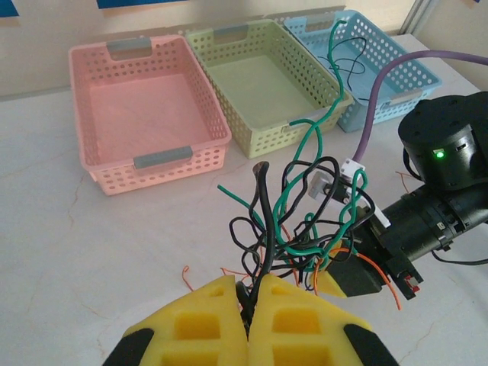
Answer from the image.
**What is the distance between the camera and the blue basket at pixel column 410, row 81 in mm?**
637

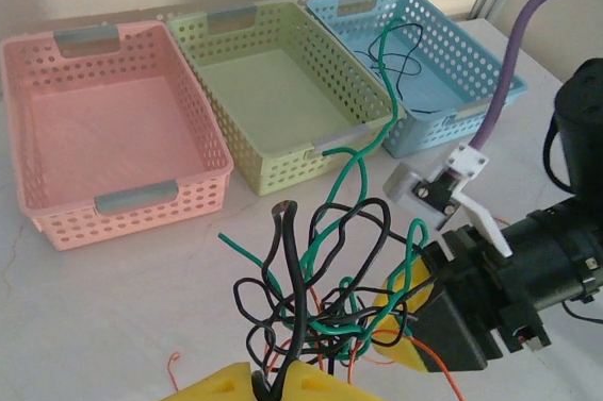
**What is the distance between the camera and the pink basket at pixel column 119, row 151 in mm?**
537

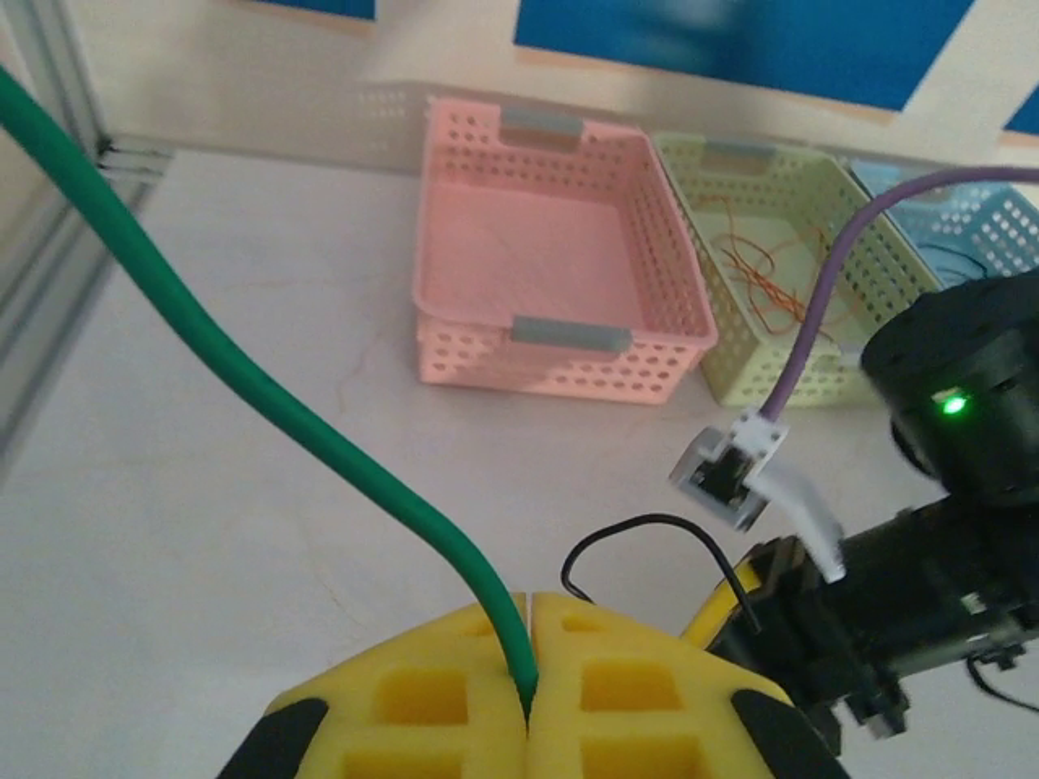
**What is the distance between the camera and the green basket at pixel column 791, row 198 in mm?**
691

